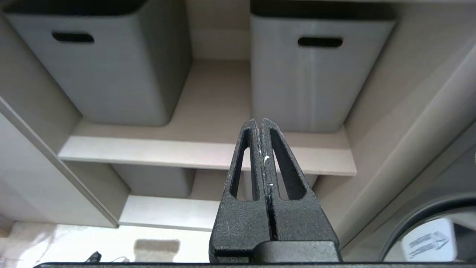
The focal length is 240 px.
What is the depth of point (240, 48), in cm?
80.8
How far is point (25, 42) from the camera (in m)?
0.476
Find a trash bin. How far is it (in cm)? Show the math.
Position in the image: (318, 39)
Endpoints: (251, 65), (371, 68)
Size in pixels = √((371 - 251)² + (68 - 65)²) = 120 px
Real size ≈ 22.9 cm
Depth = focal length · real size / size in pixels = 240 · 22.9 / 120 = 45.8 cm
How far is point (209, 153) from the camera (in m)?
0.579
